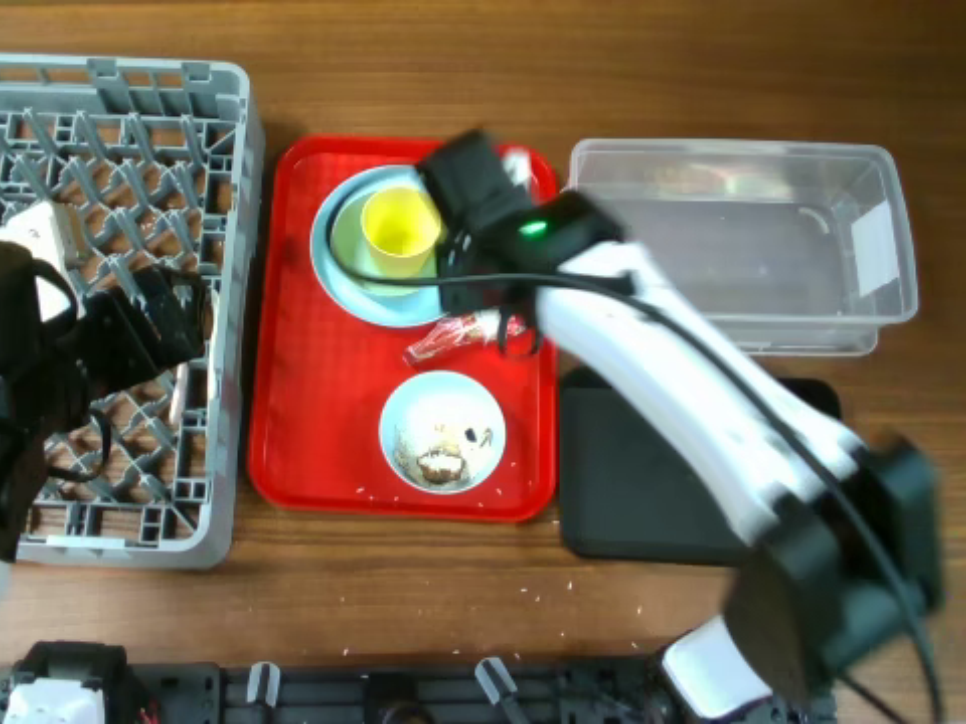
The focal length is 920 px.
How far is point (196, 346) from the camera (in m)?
0.610
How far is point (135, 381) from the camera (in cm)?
60.6
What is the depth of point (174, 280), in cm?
62.2
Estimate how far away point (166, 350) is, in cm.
61.4
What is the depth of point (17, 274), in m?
0.491
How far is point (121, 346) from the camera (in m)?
0.598
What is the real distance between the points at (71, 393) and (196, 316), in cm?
11.3
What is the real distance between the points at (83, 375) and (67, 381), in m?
0.016
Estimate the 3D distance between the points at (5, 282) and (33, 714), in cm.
32.2
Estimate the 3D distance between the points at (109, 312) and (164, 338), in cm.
4.0
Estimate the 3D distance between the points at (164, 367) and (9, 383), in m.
0.133
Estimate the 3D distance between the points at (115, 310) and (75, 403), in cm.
6.5
